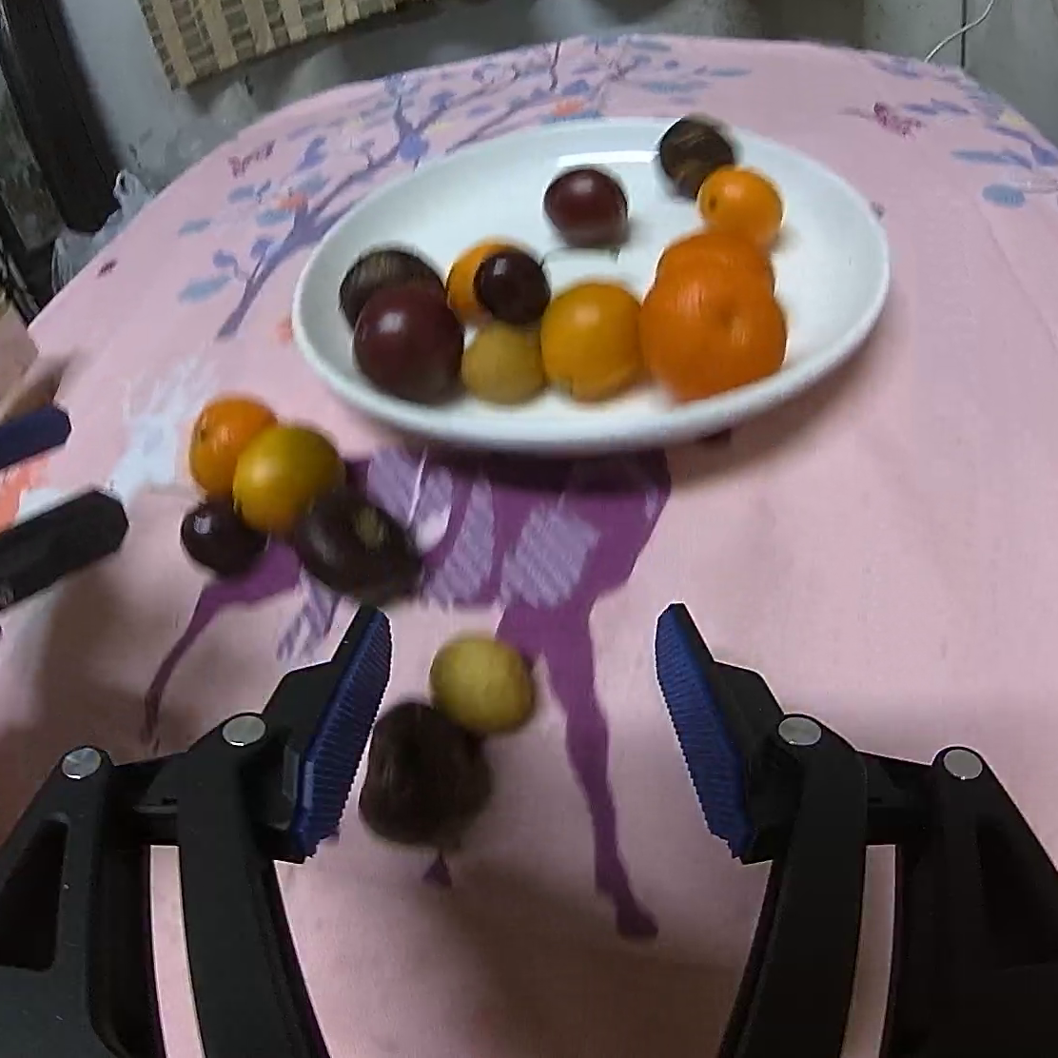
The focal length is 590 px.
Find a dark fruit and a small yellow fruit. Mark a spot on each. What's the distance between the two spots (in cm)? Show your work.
Dark fruit: pixel (422, 773), depth ≈ 11.8 cm
Small yellow fruit: pixel (481, 683), depth ≈ 13.3 cm
Offset in the image plane ≈ 2.2 cm
Depth offset = 13.3 - 11.8 = 1.5 cm
Straight-line distance = √(offset in the image plane² + depth offset²) = √(2.2² + 1.5²) = 2.7 cm
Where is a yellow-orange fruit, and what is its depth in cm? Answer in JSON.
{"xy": [286, 476], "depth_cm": 17.5}
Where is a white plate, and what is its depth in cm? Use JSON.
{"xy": [827, 355], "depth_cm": 15.3}
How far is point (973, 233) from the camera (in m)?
0.22
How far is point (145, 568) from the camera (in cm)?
20.0
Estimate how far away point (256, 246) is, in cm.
36.4
